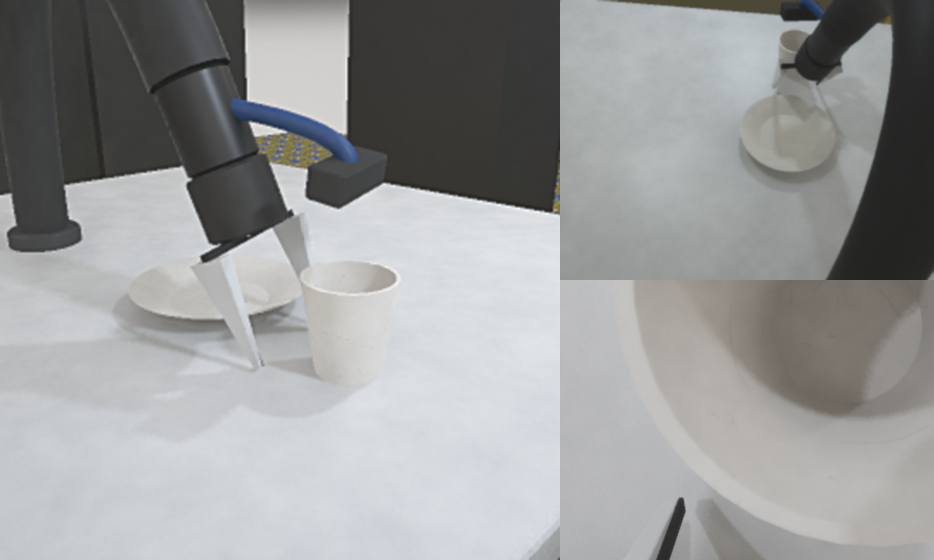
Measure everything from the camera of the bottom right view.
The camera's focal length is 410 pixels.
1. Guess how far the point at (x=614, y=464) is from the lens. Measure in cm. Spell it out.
Fifteen centimetres
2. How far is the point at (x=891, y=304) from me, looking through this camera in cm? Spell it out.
Twelve centimetres
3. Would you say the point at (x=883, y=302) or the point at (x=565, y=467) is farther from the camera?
The point at (x=565, y=467)
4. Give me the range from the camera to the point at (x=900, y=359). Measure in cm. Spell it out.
Twelve centimetres
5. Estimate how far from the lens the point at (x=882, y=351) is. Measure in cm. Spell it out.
Twelve centimetres
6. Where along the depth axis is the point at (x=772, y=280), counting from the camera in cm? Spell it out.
Eleven centimetres
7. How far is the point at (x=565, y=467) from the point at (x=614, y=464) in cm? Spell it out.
Two centimetres
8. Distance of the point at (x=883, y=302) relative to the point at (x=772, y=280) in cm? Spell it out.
Three centimetres
